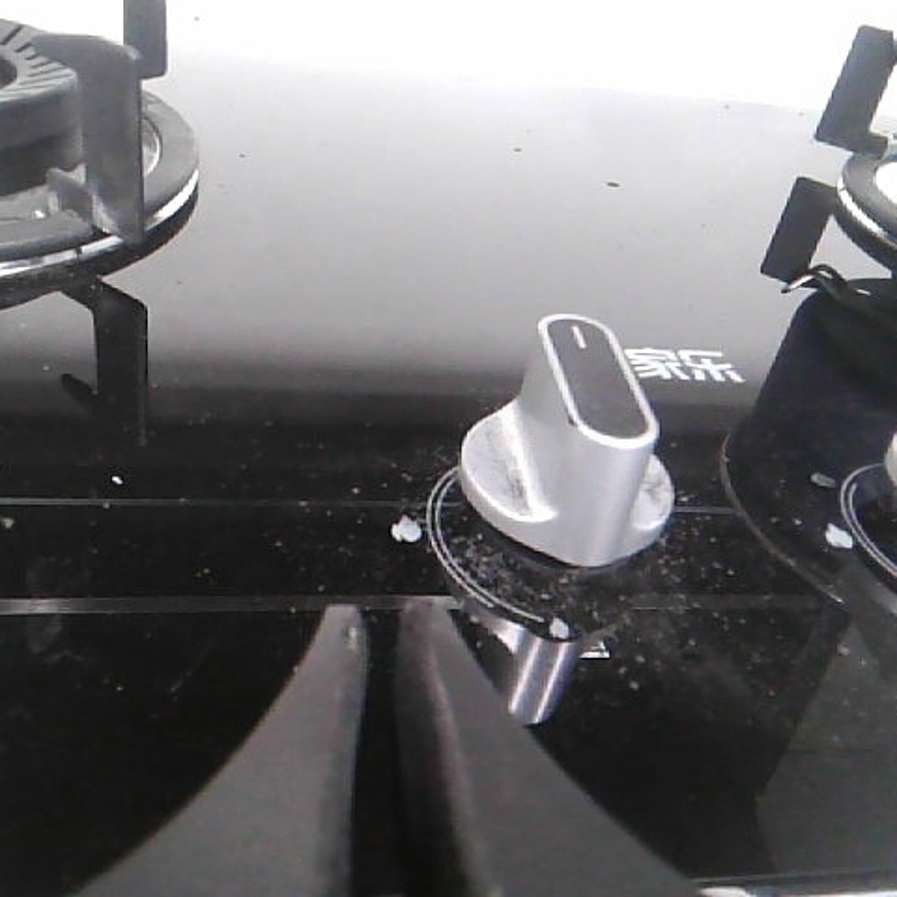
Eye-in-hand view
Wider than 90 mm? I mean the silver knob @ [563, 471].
no
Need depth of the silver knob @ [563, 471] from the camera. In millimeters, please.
169 mm
